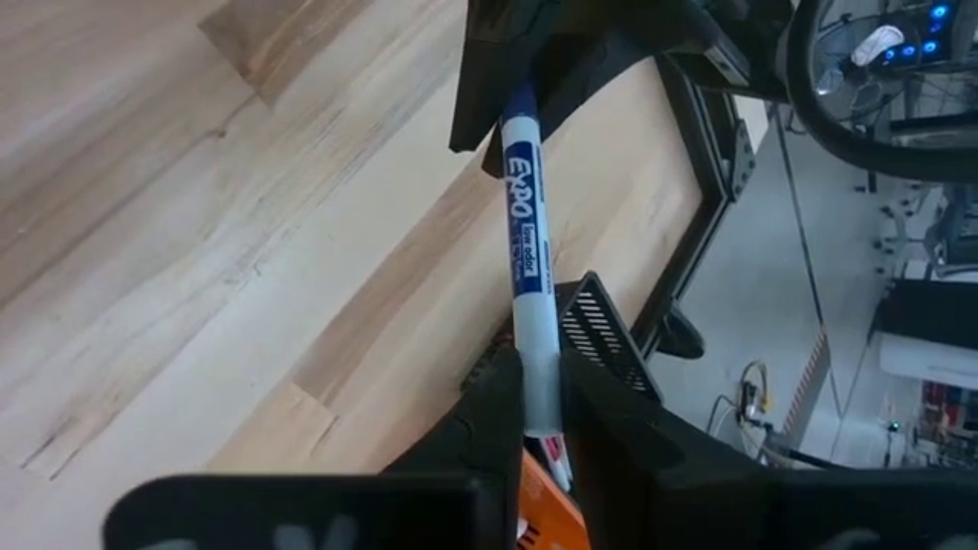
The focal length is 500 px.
on the wrist cam picture how far up or down is the blue marker near (535, 300) from where the fingers aim
I need it in mm. Positive means up. 12
Robot, how far forward along the gripper's pointing direction is the blue marker near (535, 300) from your fingertips in mm? 7
